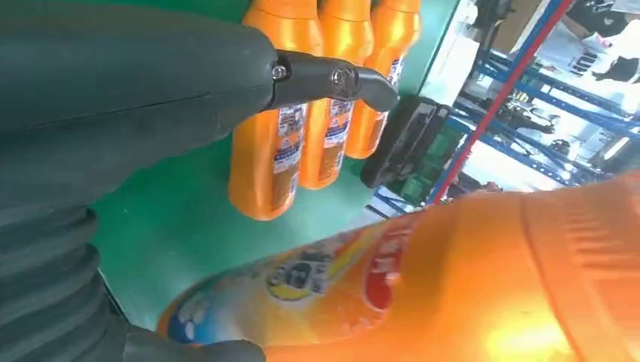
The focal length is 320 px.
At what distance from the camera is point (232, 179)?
35.3 centimetres

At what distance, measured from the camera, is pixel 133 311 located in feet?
1.285

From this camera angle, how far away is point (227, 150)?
1.228 ft
